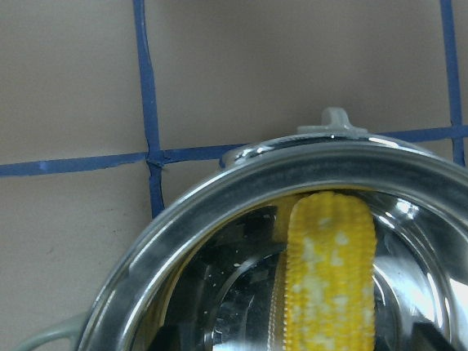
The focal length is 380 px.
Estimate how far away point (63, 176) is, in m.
0.28
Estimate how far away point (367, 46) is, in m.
0.30
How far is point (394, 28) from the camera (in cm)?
30.1
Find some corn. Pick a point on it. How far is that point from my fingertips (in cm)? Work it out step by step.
Where the fingertips would meet: at (292, 333), depth ≈ 16.0 cm
Corn: at (329, 286), depth ≈ 20.7 cm
Forward = object depth − fingertip depth = 20.7 − 16.0 = 4.7 cm
Right of the fingertips ≈ 2.4 cm
Down from the fingertips ≈ -0.9 cm
Distance = √(forward² + right² + down²) = √(4.7² + 2.4² + (-0.9)²) = 5.4 cm
